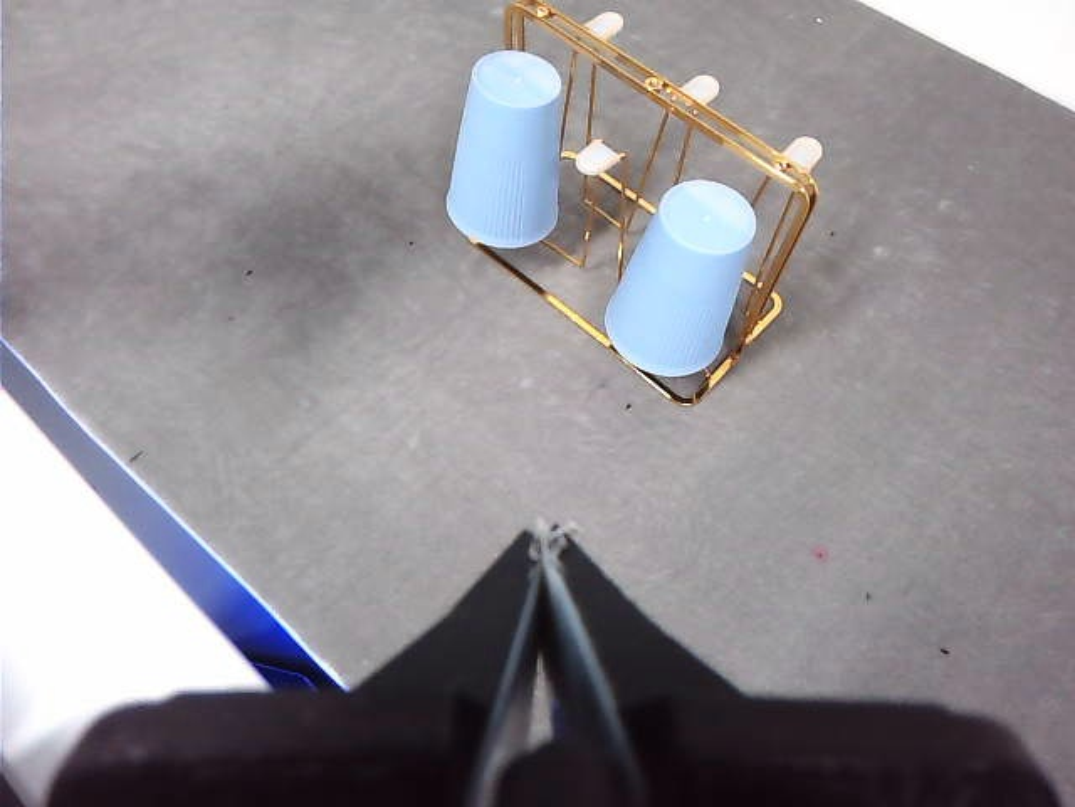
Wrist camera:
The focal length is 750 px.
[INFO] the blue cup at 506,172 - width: 0.06 m
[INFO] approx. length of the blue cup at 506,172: 0.12 m
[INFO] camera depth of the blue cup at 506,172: 0.48 m
